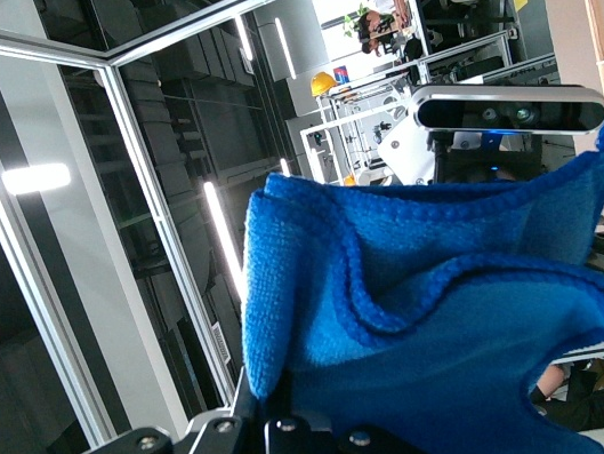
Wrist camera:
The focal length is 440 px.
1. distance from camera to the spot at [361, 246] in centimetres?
12.8 cm
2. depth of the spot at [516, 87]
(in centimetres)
25.7 cm
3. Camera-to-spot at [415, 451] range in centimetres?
10.3 cm
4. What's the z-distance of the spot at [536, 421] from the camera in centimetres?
14.4 cm
